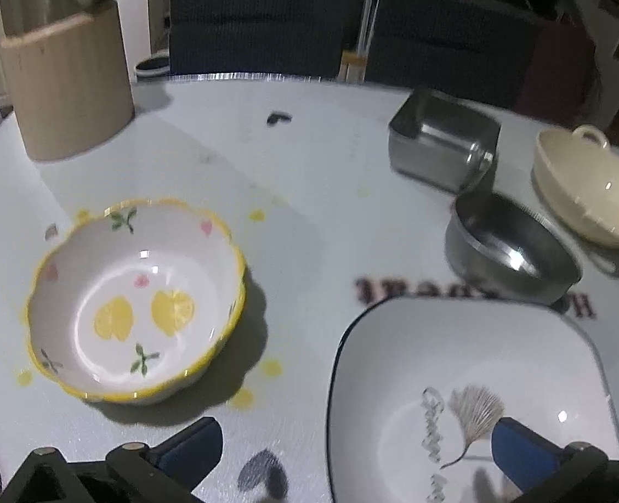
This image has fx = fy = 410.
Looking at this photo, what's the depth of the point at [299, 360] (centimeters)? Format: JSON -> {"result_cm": 25.6}
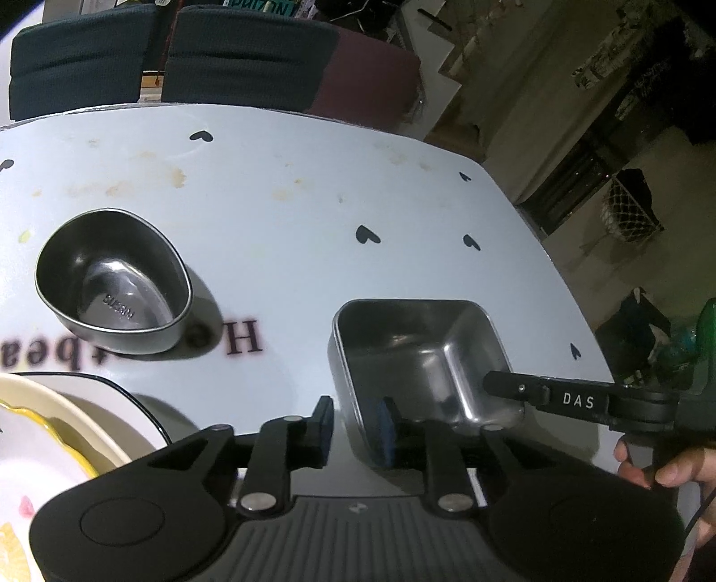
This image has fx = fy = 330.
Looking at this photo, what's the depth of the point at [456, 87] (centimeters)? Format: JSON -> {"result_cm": 172.9}
